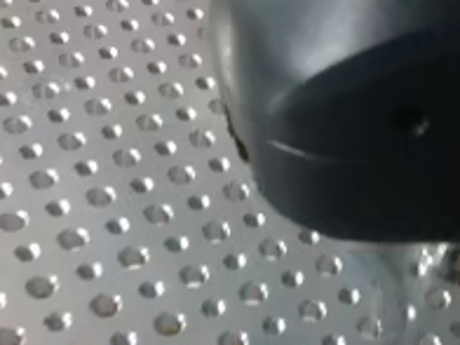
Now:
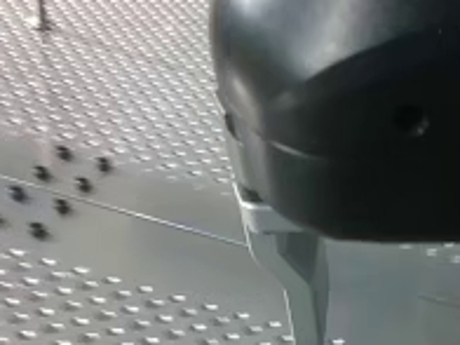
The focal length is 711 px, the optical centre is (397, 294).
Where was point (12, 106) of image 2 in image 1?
out of view
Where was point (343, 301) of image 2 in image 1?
out of view
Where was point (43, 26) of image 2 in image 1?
out of view
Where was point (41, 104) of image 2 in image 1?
out of view
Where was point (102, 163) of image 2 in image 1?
out of view
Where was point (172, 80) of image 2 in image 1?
out of view
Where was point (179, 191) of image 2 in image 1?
out of view
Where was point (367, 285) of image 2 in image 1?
out of view
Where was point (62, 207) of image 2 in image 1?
out of view
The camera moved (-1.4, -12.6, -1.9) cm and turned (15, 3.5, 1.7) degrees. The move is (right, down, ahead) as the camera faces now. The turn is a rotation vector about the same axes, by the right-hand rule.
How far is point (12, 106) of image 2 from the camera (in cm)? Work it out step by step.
Match in image 1: out of view, so can't triangulate
Depth ≈ 55.4 cm
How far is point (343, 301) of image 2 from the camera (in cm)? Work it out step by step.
Match in image 1: out of view, so can't triangulate
Depth ≈ 46.9 cm
